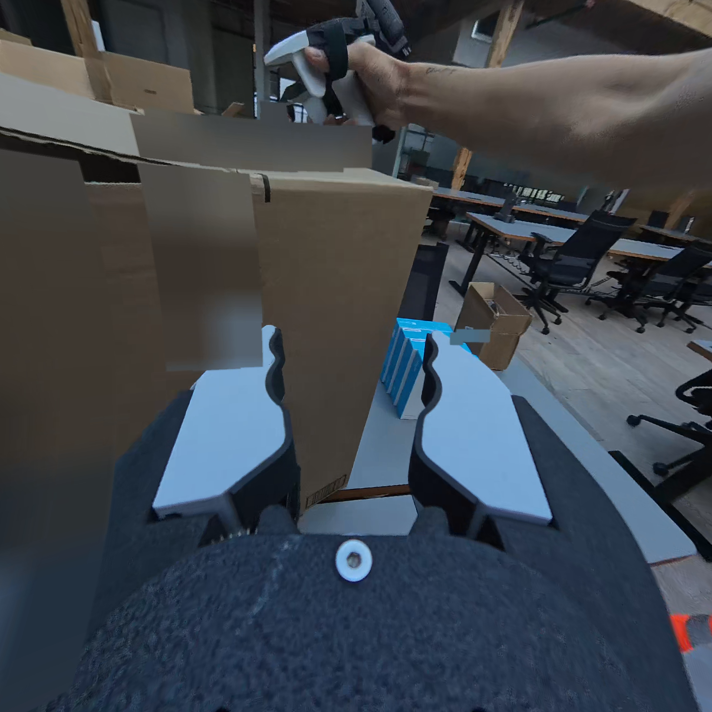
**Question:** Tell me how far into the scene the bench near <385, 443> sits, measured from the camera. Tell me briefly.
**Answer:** The bench near <385, 443> lies at roughly 24.5 inches from the camera.

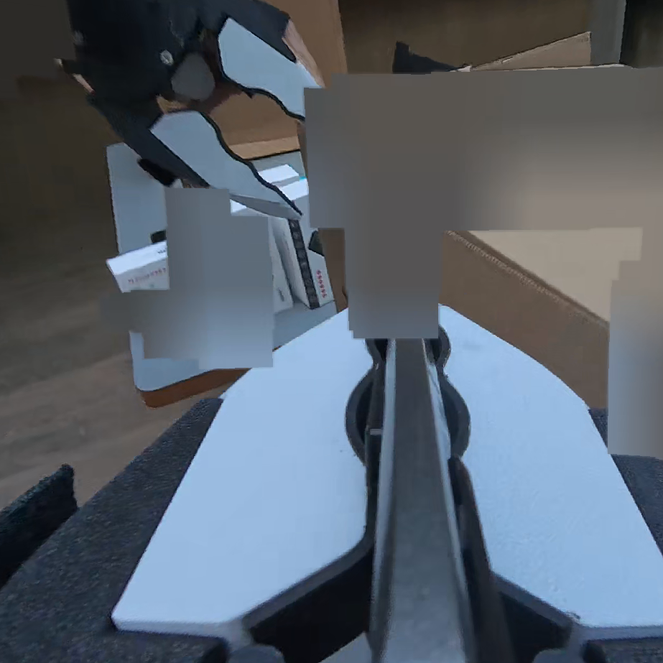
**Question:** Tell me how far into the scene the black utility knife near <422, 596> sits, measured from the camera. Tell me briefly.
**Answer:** The black utility knife near <422, 596> lies at roughly 1.9 inches from the camera.

